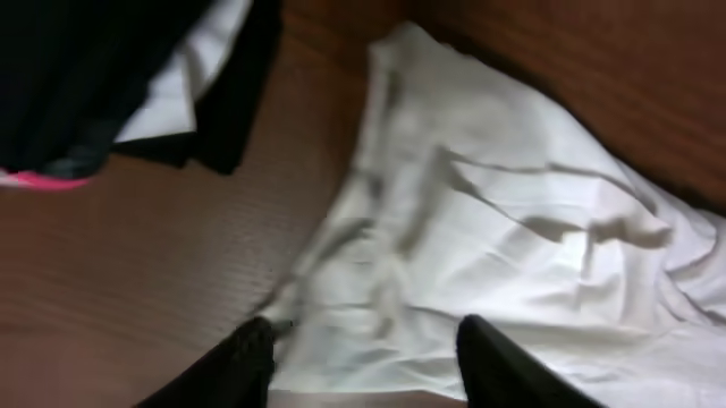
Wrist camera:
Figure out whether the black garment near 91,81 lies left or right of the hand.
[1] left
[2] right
[1]
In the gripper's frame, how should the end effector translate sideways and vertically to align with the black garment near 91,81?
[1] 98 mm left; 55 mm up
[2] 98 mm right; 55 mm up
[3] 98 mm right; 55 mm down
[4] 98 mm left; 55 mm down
[1]
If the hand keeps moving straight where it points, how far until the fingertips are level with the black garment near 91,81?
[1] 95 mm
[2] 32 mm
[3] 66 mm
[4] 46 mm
[3]
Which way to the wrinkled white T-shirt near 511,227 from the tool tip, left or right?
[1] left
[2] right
[2]
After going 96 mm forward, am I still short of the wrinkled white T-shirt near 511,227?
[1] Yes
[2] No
[1]
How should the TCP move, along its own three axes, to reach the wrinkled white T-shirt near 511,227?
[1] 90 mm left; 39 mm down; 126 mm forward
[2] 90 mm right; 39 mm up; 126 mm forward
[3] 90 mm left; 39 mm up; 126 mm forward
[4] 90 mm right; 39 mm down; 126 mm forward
[4]
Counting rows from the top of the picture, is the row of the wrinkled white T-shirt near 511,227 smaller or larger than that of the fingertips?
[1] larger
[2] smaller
[2]
